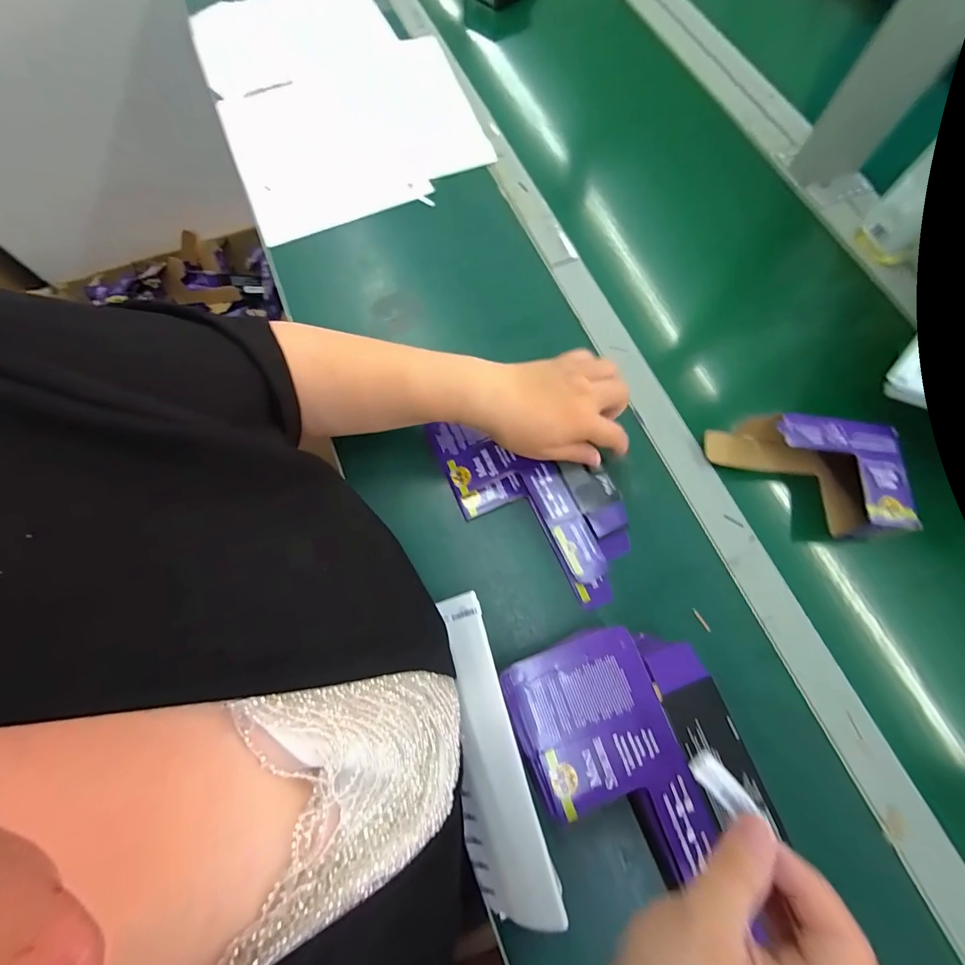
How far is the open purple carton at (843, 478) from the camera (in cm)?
39.4
